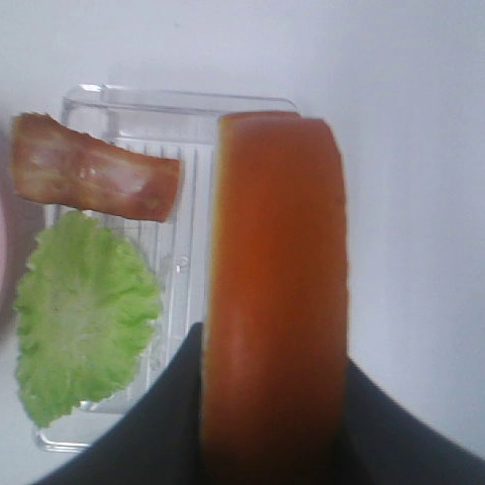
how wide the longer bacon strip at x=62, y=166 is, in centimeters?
My estimate is 4.1 cm.

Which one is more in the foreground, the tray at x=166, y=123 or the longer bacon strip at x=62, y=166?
The longer bacon strip is closer.

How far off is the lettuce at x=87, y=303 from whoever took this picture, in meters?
0.300 m.

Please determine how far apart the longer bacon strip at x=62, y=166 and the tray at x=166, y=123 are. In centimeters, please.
I get 7.9 cm.

